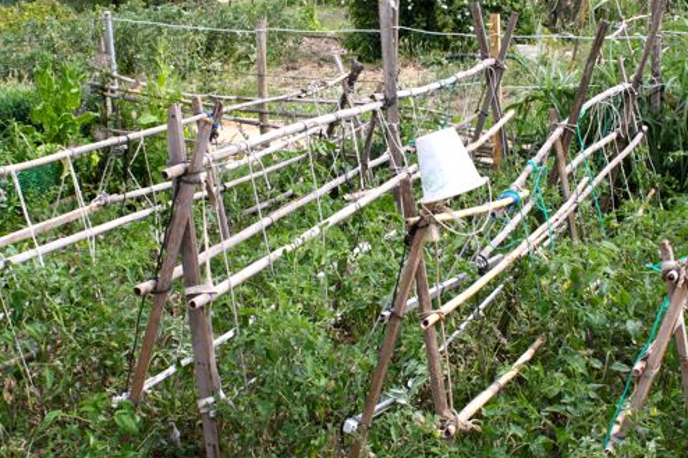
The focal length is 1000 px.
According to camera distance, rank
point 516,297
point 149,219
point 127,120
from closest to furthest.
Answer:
1. point 516,297
2. point 149,219
3. point 127,120

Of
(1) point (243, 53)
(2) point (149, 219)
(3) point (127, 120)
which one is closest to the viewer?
(2) point (149, 219)

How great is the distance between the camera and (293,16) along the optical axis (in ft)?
41.3

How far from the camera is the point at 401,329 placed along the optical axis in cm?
294

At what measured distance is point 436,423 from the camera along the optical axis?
2617 millimetres

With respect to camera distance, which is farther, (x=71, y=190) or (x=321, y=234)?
(x=71, y=190)

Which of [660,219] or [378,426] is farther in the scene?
[660,219]

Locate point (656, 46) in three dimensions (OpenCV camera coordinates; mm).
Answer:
(1713, -1000, 5398)

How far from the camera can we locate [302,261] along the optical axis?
350 cm

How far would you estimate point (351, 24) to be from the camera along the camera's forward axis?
13.2 meters

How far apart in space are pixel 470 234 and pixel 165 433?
114 cm

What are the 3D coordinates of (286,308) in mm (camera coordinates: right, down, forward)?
(-167, 229, 2896)

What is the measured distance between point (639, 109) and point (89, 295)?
11.5ft

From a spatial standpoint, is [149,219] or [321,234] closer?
[321,234]

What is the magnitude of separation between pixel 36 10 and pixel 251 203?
10003 mm

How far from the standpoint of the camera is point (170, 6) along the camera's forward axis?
11.5 metres

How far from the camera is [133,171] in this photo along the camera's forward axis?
6.16 meters

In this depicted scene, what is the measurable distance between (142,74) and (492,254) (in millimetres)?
6436

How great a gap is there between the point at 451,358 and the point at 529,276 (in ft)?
1.30

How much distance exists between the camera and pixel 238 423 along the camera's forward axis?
2.82 meters

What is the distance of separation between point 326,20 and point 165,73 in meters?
8.48

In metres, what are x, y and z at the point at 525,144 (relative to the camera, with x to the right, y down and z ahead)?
(1.03, -0.48, 5.62)

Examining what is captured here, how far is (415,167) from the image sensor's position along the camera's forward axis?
15.0ft
